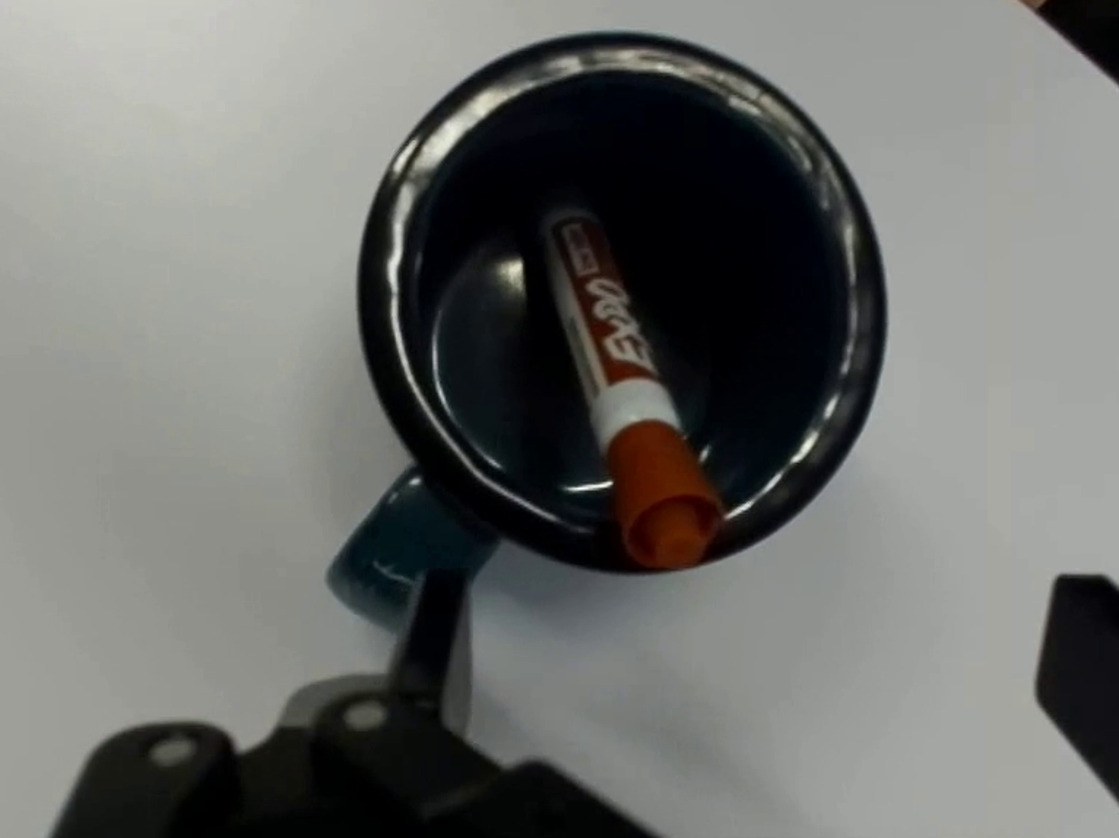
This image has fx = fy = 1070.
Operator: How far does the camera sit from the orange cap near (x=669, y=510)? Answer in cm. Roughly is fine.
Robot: 20cm
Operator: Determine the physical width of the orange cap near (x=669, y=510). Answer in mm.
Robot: 18mm
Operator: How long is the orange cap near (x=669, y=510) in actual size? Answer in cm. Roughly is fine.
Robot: 3cm
